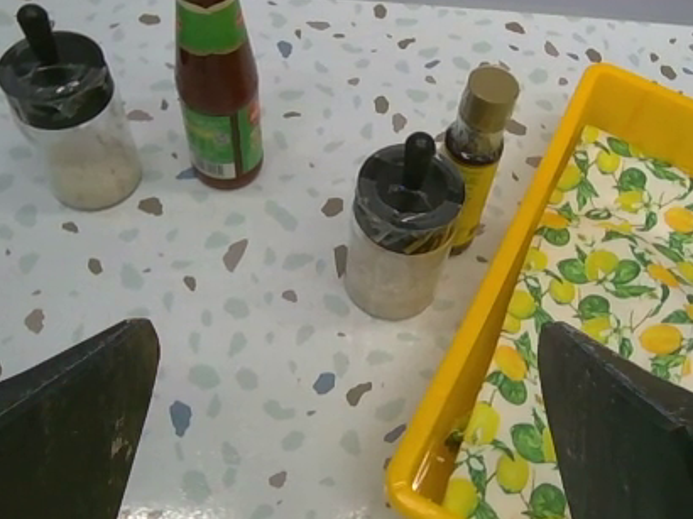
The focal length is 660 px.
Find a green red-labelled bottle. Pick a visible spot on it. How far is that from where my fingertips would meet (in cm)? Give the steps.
Where the fingertips would meet: pixel (346, 339), depth ≈ 14.8 cm
Green red-labelled bottle: pixel (215, 56), depth ≈ 38.7 cm
Forward = object depth − fingertip depth = 38.7 − 14.8 = 23.9 cm
Right of the fingertips ≈ -9.0 cm
Down from the fingertips ≈ -12.7 cm
Straight-line distance = √(forward² + right² + down²) = √(23.9² + (-9.0)² + (-12.7)²) = 28.5 cm
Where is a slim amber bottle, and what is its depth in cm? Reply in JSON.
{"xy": [474, 149], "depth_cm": 38.6}
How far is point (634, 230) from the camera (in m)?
0.477
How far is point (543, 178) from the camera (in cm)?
44.5
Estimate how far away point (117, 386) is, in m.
0.126
